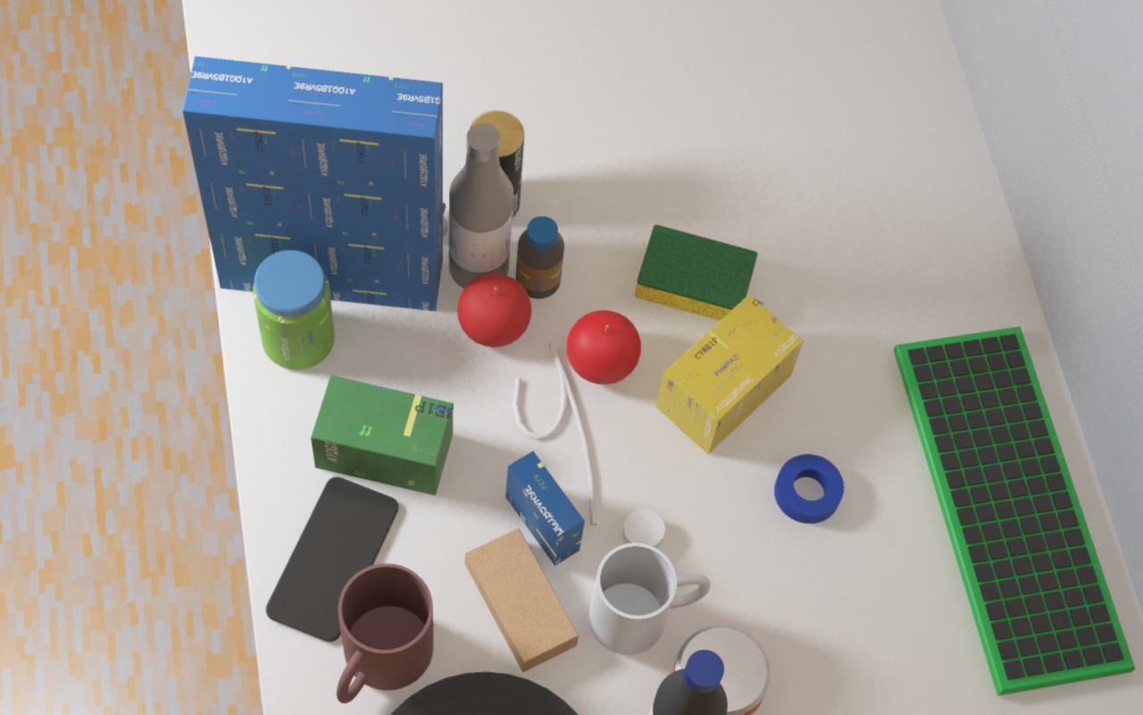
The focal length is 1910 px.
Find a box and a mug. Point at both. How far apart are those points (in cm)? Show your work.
Box: at (321, 175), depth ≈ 167.6 cm
Mug: at (638, 593), depth ≈ 175.6 cm
Gap across the image ≈ 46.9 cm
Depth gap = 175.6 - 167.6 = 8.0 cm
Distance = sqrt(gap across the image^2 + depth gap^2) = sqrt(46.9^2 + 8.0^2) = 47.6 cm
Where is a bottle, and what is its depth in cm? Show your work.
Pixel: (540, 257)
Opposite edges: (517, 256), (563, 259)
Size in pixels = sqrt((563 - 517)^2 + (259 - 256)^2) = 46 px
Actual size ≈ 4.4 cm
Distance from the camera = focal length * actual size / size in pixels = 1910 * 4.4 / 46 = 182.7 cm
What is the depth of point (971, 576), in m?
1.77
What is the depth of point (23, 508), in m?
2.47
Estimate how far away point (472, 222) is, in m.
1.78
